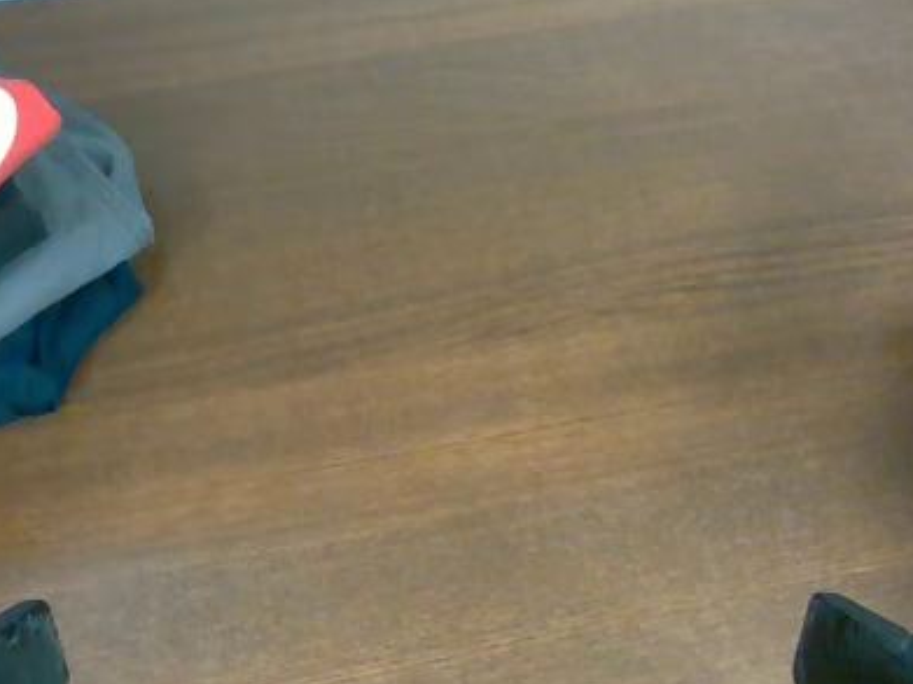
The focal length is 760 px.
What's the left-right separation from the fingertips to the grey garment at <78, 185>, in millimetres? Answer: left 203
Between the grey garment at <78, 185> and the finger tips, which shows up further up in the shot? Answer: the grey garment at <78, 185>
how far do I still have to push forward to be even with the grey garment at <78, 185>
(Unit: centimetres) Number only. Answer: 35.8
